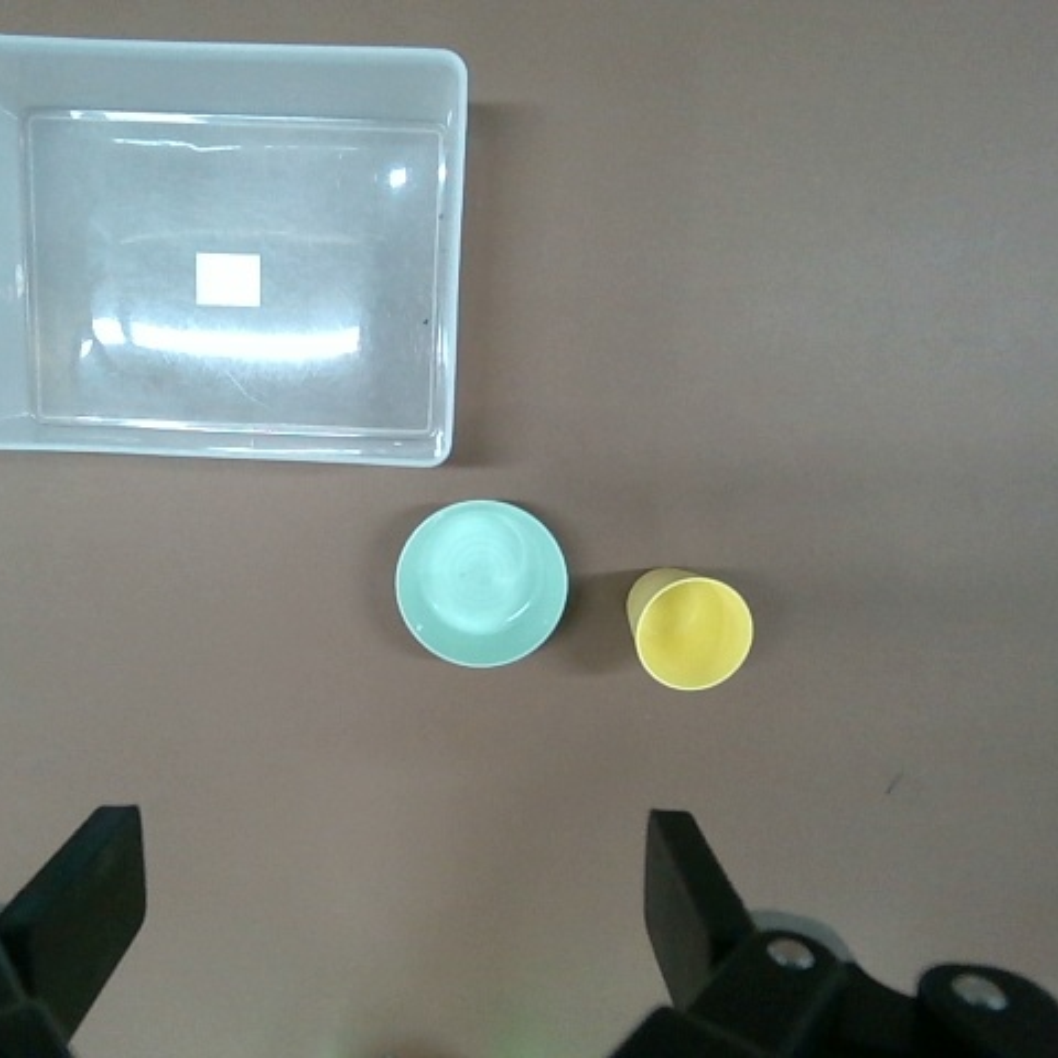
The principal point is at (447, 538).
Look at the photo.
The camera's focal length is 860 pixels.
> Determine the 3D coordinates of the cup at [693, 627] in the camera frame, defined as x forward, y left, z up, and express them in centimeters.
60.7, -17.4, -6.3
> Where in 3D space is the small white square label, relative to the camera? Use the camera axes x forward, y left, z up and give the answer in centimeters.
60.3, 15.5, 18.5
